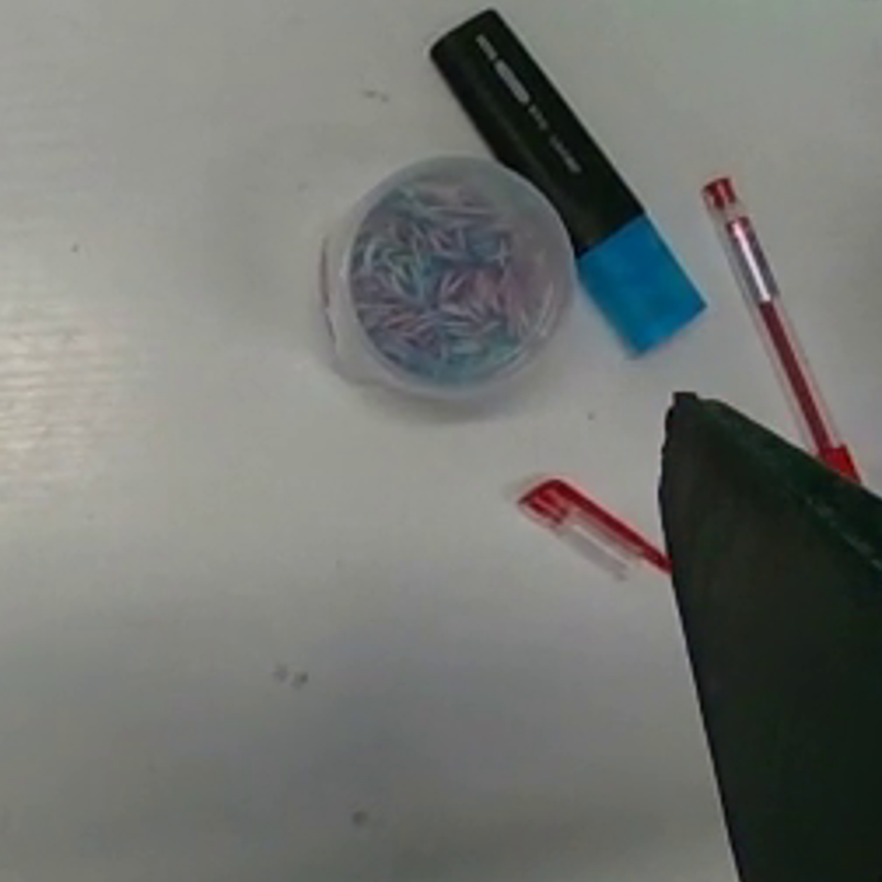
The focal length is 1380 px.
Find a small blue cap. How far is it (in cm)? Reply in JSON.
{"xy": [628, 271], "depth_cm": 38.1}
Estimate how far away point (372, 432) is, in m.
0.374
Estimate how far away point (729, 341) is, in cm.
39.7
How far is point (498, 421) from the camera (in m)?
0.381
